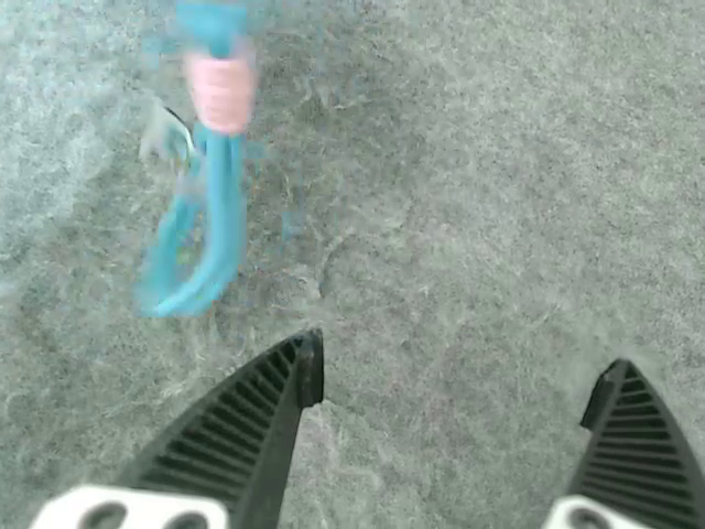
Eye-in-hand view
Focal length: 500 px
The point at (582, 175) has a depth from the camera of 28.0 cm.
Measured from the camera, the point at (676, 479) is 8.3 cm away.
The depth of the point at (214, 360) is 23.5 cm.
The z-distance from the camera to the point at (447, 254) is 26.0 cm.
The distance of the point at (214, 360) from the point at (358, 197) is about 11.0 cm.
